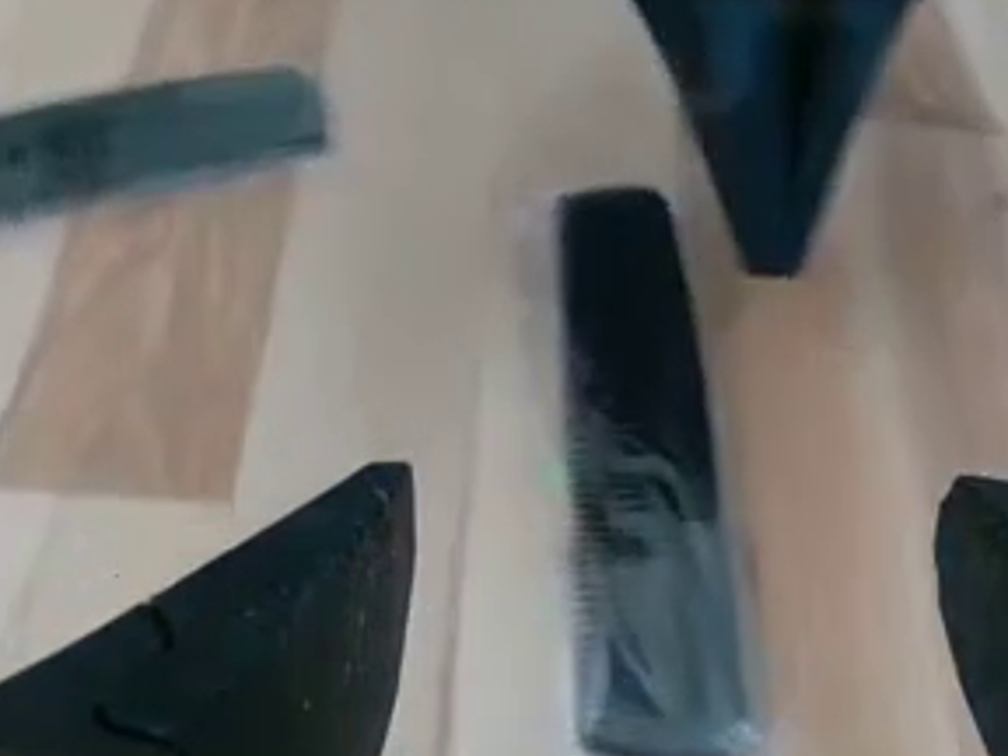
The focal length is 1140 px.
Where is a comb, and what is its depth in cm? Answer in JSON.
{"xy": [652, 470], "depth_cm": 22.0}
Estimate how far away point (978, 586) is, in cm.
9.5
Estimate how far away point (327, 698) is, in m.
0.080
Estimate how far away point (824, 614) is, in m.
0.209
